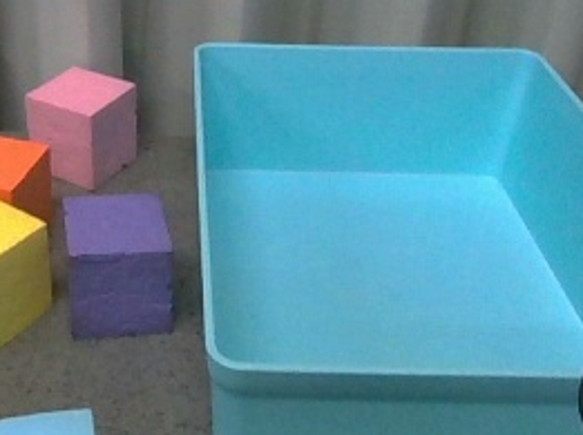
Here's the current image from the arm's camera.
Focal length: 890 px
how far is the turquoise bin near column 459, row 291 from point column 23, row 101 in real life
Use a full sentence.
Point column 23, row 101 and the turquoise bin near column 459, row 291 sit about 38.5 cm from each other.
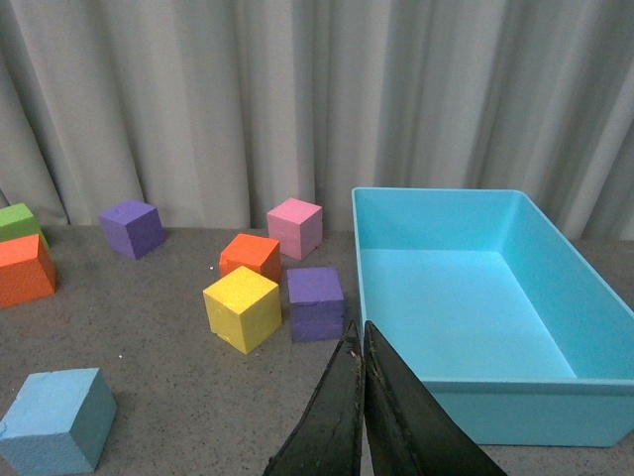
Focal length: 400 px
how far is the turquoise plastic bin near column 515, row 407 from point column 578, row 17 in real life
Use a full sentence.
Point column 578, row 17 and the turquoise plastic bin near column 515, row 407 sit about 49.1 cm from each other.
